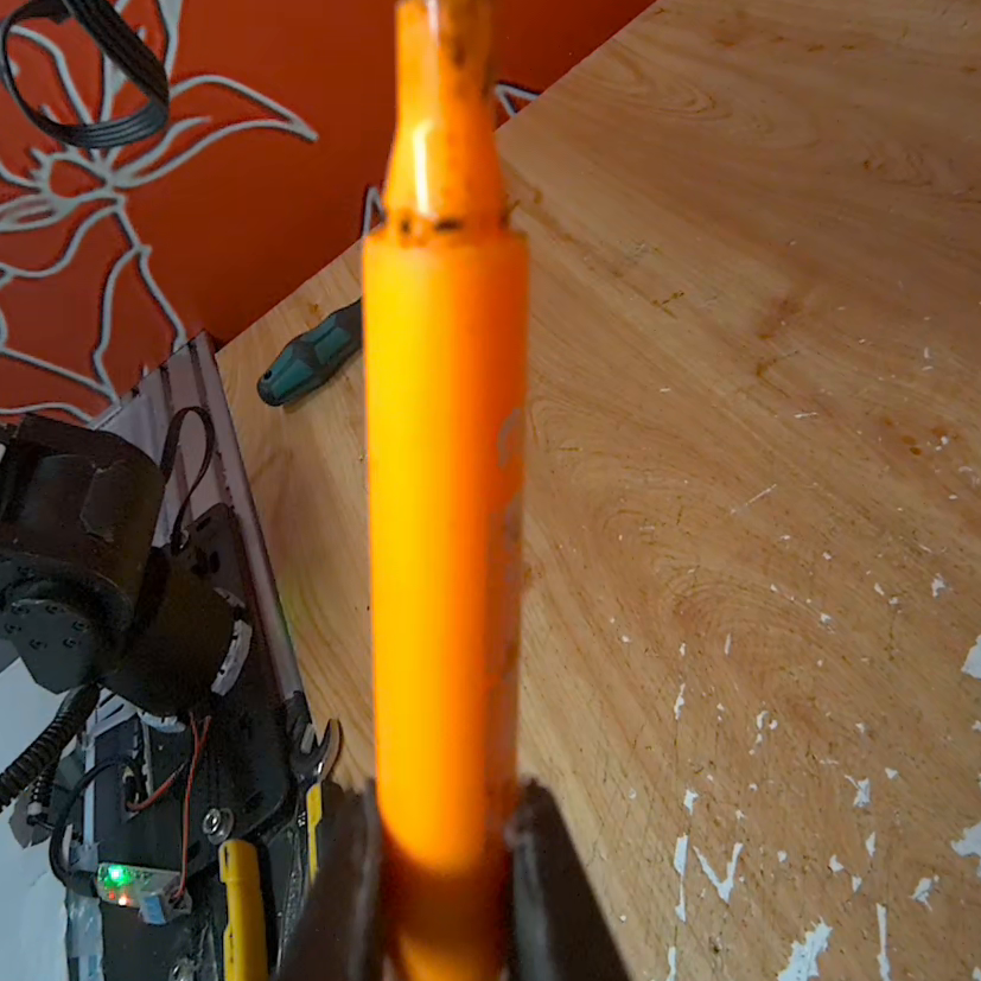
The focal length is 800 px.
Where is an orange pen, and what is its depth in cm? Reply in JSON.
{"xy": [446, 261], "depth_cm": 6.1}
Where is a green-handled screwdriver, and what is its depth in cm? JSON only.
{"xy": [327, 345], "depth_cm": 52.1}
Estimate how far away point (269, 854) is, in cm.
33.9
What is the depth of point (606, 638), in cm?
32.4
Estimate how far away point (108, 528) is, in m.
0.34
